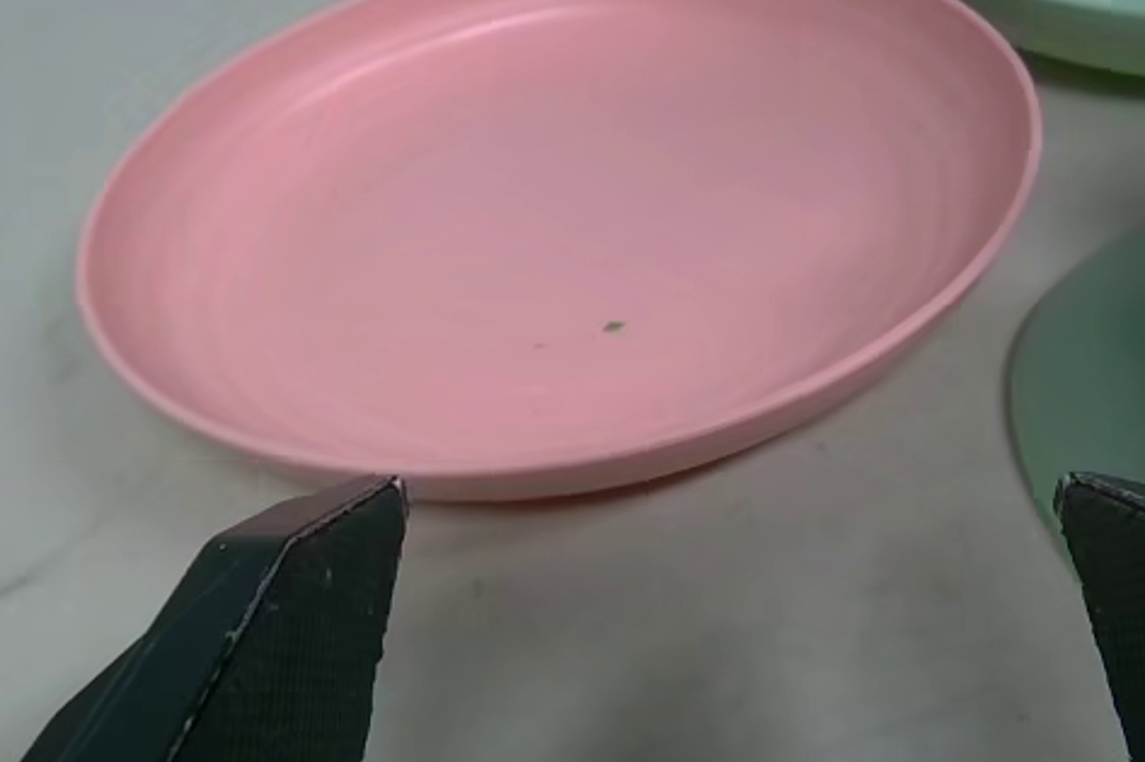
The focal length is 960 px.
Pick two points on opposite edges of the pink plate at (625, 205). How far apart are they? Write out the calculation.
Actual size ~ 17.9 cm
Endpoints: (91, 332), (1040, 107)
Size in pixels = sqrt((1040 - 91)**2 + (332 - 107)**2) = 975 px
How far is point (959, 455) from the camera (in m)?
0.161
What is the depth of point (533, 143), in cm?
23.8
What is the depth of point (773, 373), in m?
0.172
